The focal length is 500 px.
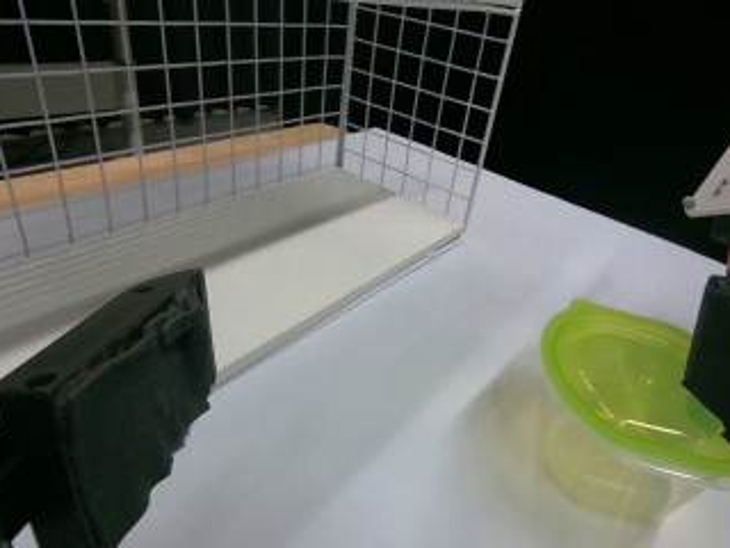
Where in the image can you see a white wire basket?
(423,103)

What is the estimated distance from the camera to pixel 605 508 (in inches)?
8.96

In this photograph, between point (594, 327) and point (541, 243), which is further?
point (541, 243)

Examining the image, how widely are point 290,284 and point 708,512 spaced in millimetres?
264

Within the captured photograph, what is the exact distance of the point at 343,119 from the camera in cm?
49.2

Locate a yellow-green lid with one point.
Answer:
(639,400)

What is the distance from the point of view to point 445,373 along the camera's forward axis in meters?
0.294

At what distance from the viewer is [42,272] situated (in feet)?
1.001

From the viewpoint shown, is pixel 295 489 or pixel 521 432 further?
pixel 521 432

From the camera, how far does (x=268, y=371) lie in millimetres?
279

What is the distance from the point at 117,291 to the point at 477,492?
0.752 ft

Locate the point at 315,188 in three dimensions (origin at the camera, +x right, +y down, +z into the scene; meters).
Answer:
(-0.044, -0.078, 0.457)

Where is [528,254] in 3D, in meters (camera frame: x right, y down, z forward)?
(0.146, -0.017, 0.433)

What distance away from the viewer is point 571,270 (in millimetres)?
419

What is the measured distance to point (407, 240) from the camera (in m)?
0.396

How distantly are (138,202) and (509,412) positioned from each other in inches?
12.59

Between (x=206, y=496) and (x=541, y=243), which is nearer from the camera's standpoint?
(x=206, y=496)

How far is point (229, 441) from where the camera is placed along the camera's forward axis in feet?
0.780

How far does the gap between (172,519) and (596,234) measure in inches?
17.59
